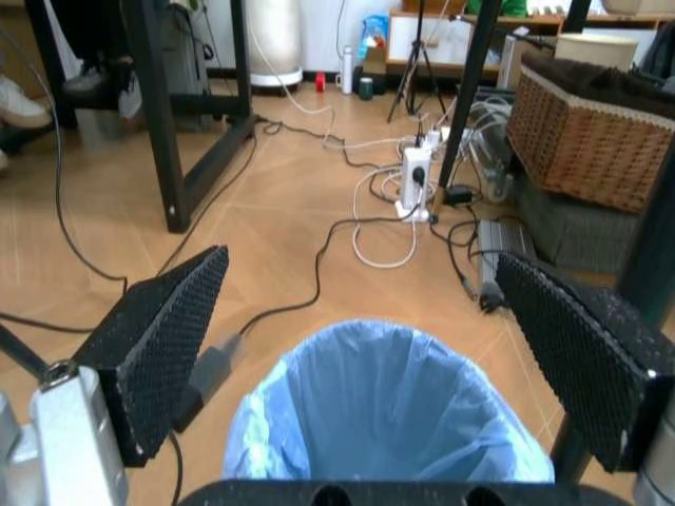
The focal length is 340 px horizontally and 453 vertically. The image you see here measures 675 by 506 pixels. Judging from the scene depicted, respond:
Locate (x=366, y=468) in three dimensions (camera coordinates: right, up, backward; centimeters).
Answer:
(4.1, -21.1, -44.4)

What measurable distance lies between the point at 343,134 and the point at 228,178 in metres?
0.616

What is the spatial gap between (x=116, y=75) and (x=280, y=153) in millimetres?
756

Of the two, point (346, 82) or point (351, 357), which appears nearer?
point (351, 357)

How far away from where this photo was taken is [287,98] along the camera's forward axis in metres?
2.090

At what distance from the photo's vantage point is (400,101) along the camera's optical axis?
2077 mm

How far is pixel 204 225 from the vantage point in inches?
40.73

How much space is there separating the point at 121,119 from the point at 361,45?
55.73 inches

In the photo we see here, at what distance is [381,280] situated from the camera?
863mm

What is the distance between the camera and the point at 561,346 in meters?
0.086

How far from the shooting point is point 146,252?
929 millimetres

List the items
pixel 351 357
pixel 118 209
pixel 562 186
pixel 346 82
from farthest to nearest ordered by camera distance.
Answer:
pixel 346 82, pixel 118 209, pixel 562 186, pixel 351 357

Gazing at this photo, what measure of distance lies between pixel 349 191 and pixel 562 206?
25.20 inches

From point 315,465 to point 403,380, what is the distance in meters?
0.139

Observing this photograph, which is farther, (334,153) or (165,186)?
(334,153)

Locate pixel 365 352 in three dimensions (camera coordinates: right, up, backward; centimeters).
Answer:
(3.5, -8.5, -39.0)

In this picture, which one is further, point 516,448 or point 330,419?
point 330,419

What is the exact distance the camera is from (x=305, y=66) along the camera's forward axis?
7.829 feet

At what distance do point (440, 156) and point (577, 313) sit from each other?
144.5cm

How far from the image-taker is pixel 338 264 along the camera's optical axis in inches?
35.71

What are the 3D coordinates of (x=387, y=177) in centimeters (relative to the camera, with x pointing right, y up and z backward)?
(19.8, 21.6, -129.3)

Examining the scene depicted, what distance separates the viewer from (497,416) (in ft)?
0.996

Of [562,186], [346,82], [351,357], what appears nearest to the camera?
[351,357]
